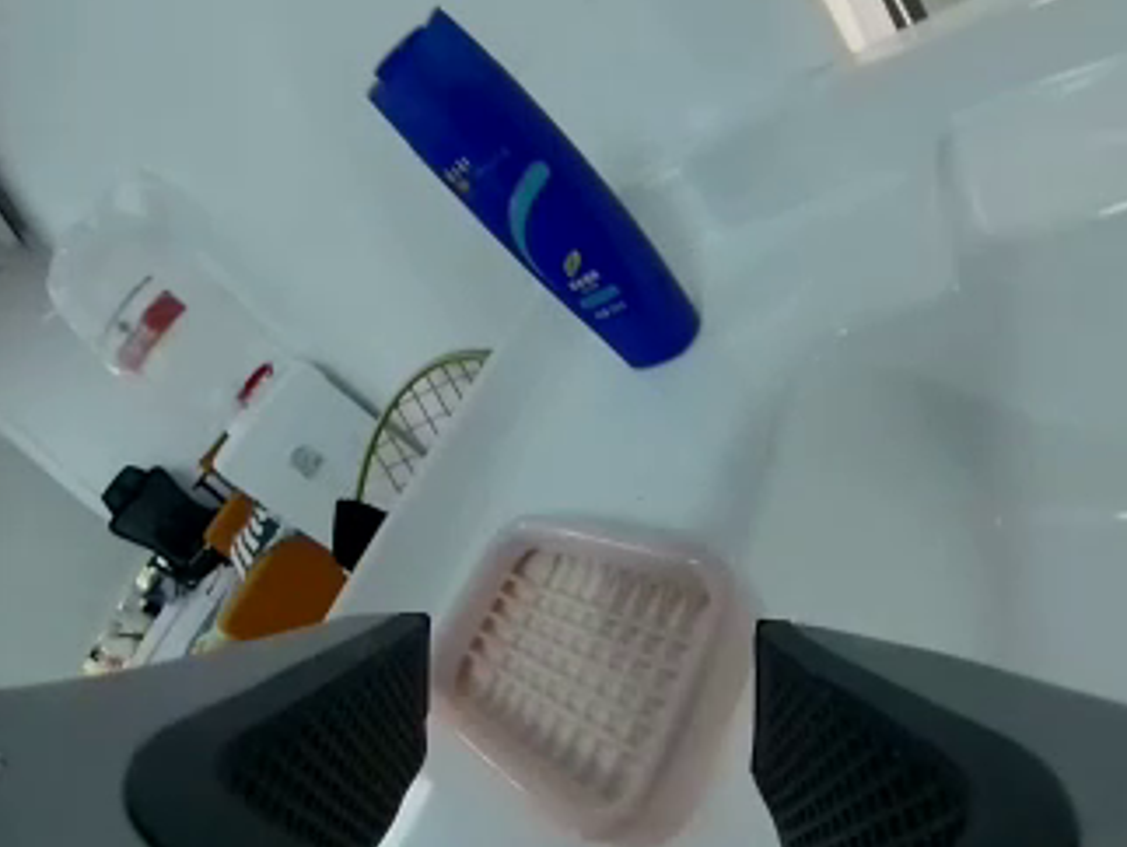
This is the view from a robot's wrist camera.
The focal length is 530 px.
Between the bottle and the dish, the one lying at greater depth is the bottle.
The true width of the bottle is 1.9 in.
